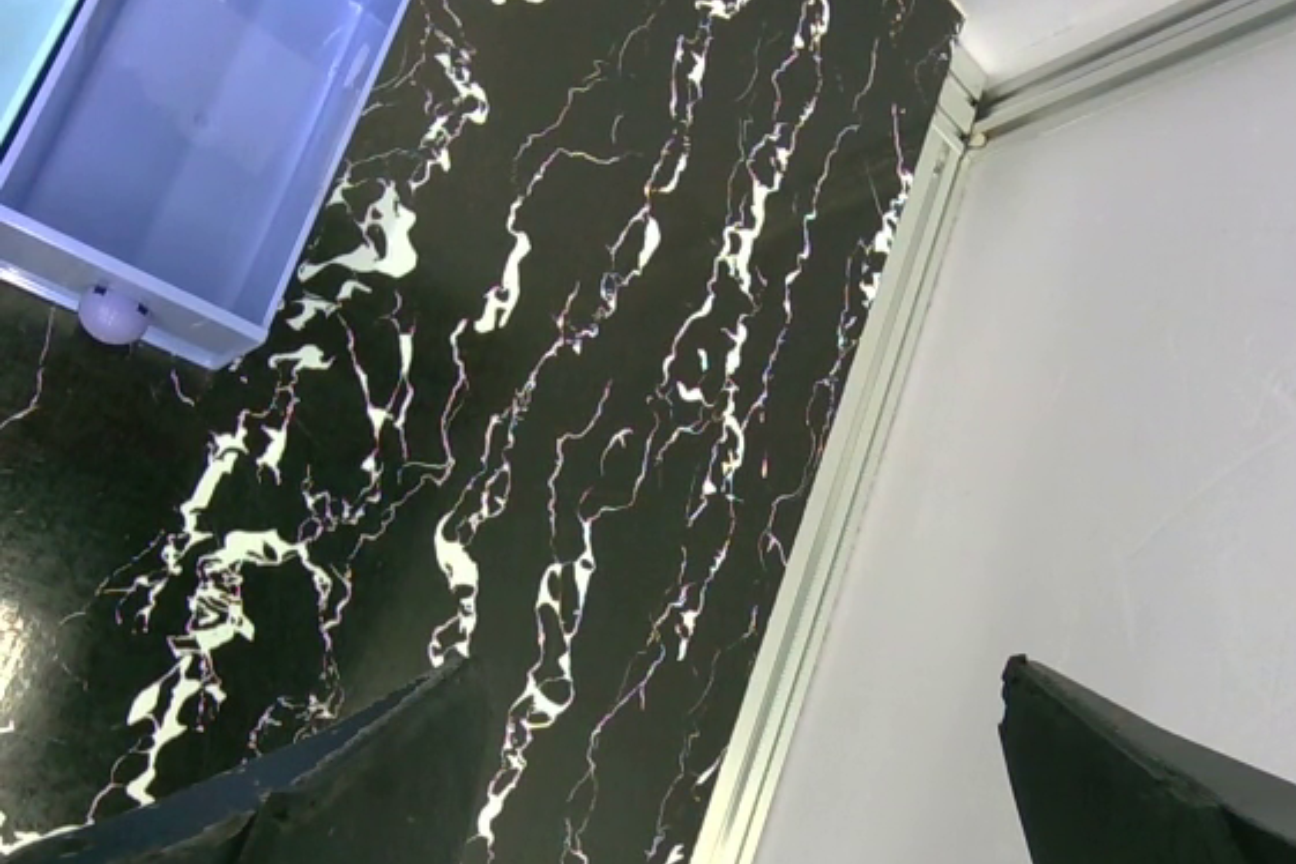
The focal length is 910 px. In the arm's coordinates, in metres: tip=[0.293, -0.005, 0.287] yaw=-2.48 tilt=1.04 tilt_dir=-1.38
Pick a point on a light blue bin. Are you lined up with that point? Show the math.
Light blue bin: at (176, 146)
Going straight down, the gripper lands at: (330, 614)
Gap right in the image: about -0.056 m
Gap up in the image: about 0.174 m
Image right, in the arm's axes = (cos(yaw), sin(yaw)) = (cos(-2.48), sin(-2.48)) = (-0.789, -0.614)
Image up, in the arm's axes = (-sin(yaw), cos(yaw)) = (0.614, -0.789)
Move = gap right * image right + gap up * image up = -0.056 * (-0.789, -0.614) + 0.174 * (0.614, -0.789) = (0.151, -0.103) m
Goal = tip + move = (0.293, -0.005) + (0.151, -0.103) = (0.444, -0.108) m
Distance to move = sqrt(0.151^2 + (-0.103)^2) = 0.183 m
Lined up (within 0.02 m)? 0.183 >= 0.02, so no
